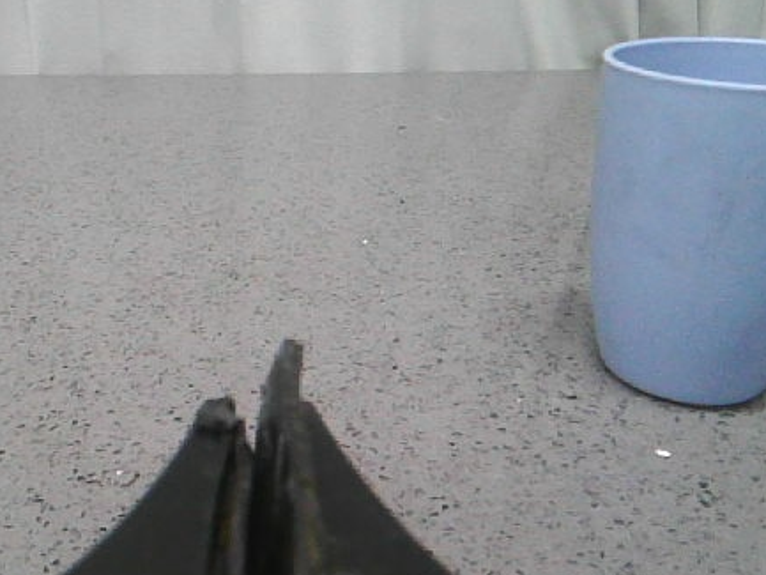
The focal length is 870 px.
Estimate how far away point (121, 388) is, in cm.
29.5
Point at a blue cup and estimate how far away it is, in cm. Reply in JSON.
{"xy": [708, 218], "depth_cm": 24.7}
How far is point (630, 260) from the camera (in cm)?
26.9
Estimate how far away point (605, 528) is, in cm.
22.9
